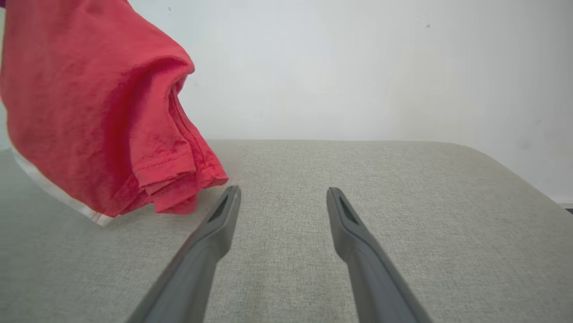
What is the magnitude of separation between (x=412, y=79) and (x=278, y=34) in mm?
320

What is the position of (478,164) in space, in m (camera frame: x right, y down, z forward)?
(0.302, 0.008, 0.333)

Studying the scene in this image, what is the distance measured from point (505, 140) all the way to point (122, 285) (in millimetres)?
822

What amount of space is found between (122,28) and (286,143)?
0.271 metres

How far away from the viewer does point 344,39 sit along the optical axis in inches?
18.61

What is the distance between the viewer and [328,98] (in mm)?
538

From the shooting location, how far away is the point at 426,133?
565 millimetres

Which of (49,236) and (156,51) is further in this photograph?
(49,236)

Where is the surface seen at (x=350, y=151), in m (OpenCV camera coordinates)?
(0.108, -0.013, 0.359)

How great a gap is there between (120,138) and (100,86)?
4.4 centimetres

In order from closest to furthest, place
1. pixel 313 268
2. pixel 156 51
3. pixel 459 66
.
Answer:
1. pixel 156 51
2. pixel 313 268
3. pixel 459 66

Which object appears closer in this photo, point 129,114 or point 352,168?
point 129,114

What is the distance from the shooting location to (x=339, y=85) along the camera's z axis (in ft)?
1.710

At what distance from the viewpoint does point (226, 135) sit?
608 mm

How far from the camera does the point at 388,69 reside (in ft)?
1.627

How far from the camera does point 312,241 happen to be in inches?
7.91

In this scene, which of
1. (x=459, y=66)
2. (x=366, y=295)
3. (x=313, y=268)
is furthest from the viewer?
(x=459, y=66)

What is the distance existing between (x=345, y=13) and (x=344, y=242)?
505 mm

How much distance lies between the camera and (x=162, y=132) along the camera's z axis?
169mm

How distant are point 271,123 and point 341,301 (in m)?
0.473

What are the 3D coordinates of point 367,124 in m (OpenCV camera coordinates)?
(0.213, -0.090, 0.564)

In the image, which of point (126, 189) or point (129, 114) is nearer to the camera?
point (129, 114)

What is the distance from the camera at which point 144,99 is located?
0.166m
